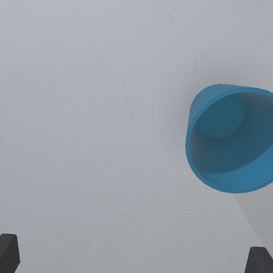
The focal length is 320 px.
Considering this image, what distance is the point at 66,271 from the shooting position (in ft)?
1.258

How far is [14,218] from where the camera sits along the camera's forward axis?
363mm

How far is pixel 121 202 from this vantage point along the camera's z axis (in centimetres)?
34.9

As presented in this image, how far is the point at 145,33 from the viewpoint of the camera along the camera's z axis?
11.61 inches

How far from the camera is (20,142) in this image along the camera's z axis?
334 millimetres

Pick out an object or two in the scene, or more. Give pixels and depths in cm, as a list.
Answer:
- cup [239, 137]: 29.8 cm

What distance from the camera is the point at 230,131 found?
1.027ft

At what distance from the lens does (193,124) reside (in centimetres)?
22.2
